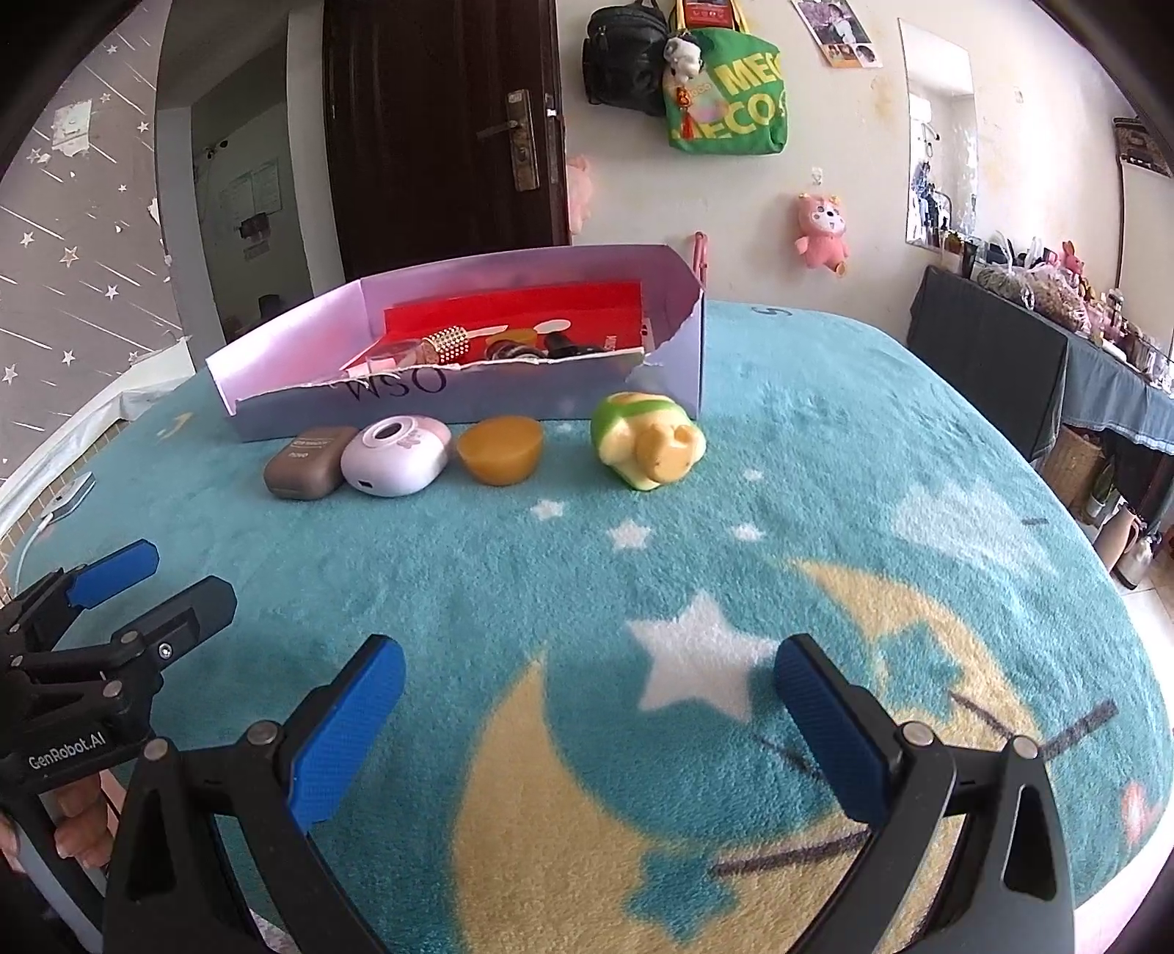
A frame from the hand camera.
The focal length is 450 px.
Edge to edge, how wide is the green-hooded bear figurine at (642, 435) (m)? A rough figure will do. It's about 0.04 m across.
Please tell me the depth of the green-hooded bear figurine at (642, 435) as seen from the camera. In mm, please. 160 mm from the camera.
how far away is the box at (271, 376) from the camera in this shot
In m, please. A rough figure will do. That's 0.27 m.
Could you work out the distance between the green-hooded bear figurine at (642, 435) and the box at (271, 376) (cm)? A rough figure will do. Roughly 30 cm in a straight line.
